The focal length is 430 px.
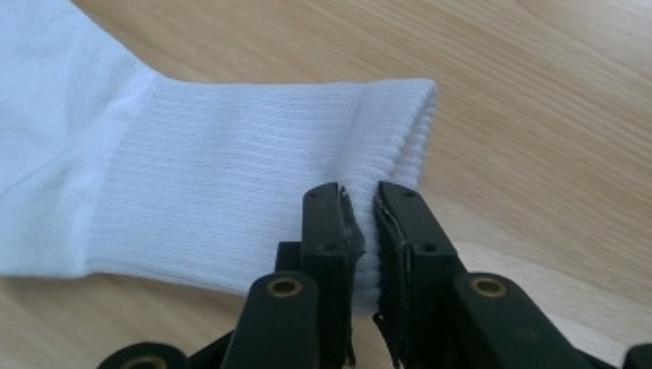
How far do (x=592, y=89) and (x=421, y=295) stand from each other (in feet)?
0.433

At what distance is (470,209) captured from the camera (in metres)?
0.147

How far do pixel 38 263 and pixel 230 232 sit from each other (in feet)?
0.206

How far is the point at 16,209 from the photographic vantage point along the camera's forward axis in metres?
0.143

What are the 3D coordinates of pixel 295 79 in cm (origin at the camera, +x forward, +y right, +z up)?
(17.3, -1.2, 4.2)

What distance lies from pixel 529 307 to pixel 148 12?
19.4 cm

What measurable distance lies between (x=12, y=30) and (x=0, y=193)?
7.4cm

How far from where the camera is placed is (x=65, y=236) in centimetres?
13.4

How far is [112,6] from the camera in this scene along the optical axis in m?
0.195

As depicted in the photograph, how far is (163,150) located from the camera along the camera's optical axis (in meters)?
0.150

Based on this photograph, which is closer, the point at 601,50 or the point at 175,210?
the point at 175,210

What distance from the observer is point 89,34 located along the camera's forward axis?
0.574 ft

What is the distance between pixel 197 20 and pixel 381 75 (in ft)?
0.282

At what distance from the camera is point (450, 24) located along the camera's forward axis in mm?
178

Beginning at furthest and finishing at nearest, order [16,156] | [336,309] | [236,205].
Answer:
[16,156] > [236,205] > [336,309]

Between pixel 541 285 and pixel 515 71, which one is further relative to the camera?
pixel 515 71

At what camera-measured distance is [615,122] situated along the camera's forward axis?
156 millimetres

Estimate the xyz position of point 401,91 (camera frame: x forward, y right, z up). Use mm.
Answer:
(142, 25, 31)

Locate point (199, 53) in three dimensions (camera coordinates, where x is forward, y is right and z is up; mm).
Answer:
(181, -54, 55)

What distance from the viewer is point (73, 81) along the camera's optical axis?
16.7 cm

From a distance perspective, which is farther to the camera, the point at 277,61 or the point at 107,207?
the point at 277,61

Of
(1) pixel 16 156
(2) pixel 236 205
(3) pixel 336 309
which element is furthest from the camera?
(1) pixel 16 156

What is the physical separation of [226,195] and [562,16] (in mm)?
152
